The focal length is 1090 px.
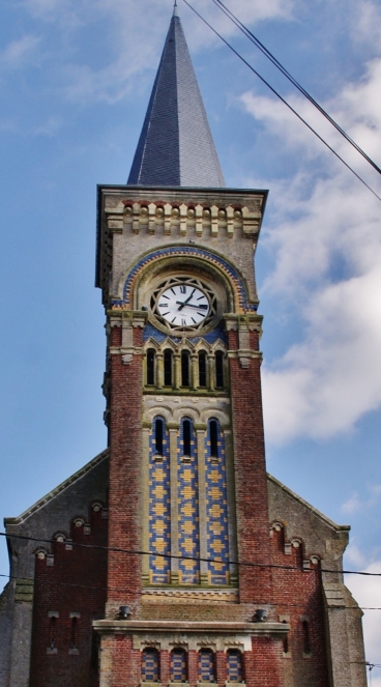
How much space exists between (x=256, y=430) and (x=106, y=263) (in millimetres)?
9344

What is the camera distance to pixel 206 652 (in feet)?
93.0

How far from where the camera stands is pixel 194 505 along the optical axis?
3111cm

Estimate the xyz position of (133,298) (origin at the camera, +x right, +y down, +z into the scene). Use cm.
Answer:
(-180, -138, 3413)

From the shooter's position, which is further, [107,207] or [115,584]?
[107,207]

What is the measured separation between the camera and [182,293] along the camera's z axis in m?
35.0

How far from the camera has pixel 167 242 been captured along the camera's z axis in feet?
115

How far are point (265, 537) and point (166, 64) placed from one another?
2118 cm

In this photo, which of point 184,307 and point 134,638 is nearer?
point 134,638

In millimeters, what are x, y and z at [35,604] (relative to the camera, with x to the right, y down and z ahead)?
(-4613, 7770, 31736)

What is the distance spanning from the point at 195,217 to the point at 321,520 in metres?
10.5

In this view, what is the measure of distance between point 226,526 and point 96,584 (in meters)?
4.53

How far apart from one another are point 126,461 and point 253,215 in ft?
31.9

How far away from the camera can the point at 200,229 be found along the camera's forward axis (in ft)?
117

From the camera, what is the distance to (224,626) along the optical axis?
93.2ft

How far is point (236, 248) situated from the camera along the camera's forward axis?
35.4 m

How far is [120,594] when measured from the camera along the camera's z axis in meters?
29.1

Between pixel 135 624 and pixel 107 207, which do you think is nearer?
pixel 135 624

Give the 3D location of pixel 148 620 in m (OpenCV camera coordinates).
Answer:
(-1.11, 7.38, 28.54)

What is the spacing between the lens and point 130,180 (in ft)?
128

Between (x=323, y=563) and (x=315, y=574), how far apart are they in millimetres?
435
